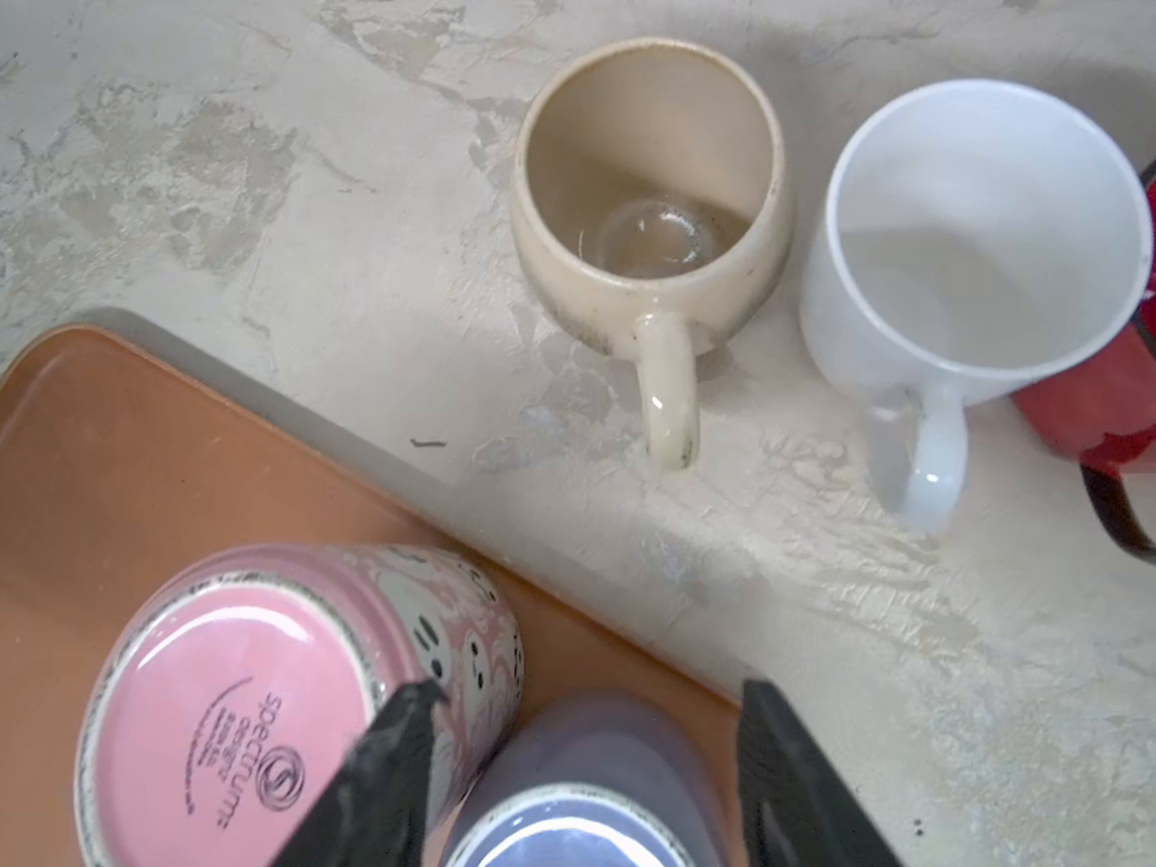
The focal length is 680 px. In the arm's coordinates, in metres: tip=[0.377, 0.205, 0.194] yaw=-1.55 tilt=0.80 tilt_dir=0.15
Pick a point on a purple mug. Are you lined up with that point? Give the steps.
Purple mug: pixel (594, 839)
Spot straight below the gripper: (637, 644)
Gap right in the image: about -0.008 m
Gap up in the image: about -0.037 m
Image right, in the arm's axes = (cos(yaw), sin(yaw)) = (cos(-1.55), sin(-1.55)) = (0.021, -1.000)
Image up, in the arm's axes = (-sin(yaw), cos(yaw)) = (1.000, 0.021)
Move = gap right * image right + gap up * image up = -0.008 * (0.021, -1.000) + (-0.037) * (1.000, 0.021) = (-0.037, 0.007) m
Goal = tip + move = (0.377, 0.205) + (-0.037, 0.007) = (0.340, 0.212) m
Length of the move = sqrt((-0.037)^2 + 0.007^2) = 0.038 m
Lined up (within 0.02 m)? 0.038 >= 0.02, so no
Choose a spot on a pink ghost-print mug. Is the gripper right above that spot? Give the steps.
Pink ghost-print mug: pixel (246, 733)
Spot straight below the gripper: (637, 644)
Gap right in the image: about -0.086 m
Gap up in the image: about -0.011 m
Image right, in the arm's axes = (cos(yaw), sin(yaw)) = (cos(-1.55), sin(-1.55)) = (0.021, -1.000)
Image up, in the arm's axes = (-sin(yaw), cos(yaw)) = (1.000, 0.021)
Move = gap right * image right + gap up * image up = -0.086 * (0.021, -1.000) + (-0.011) * (1.000, 0.021) = (-0.013, 0.086) m
Goal = tip + move = (0.377, 0.205) + (-0.013, 0.086) = (0.364, 0.291) m
Length of the move = sqrt((-0.013)^2 + 0.086^2) = 0.087 m
Lined up (within 0.02 m)? 0.087 >= 0.02, so no
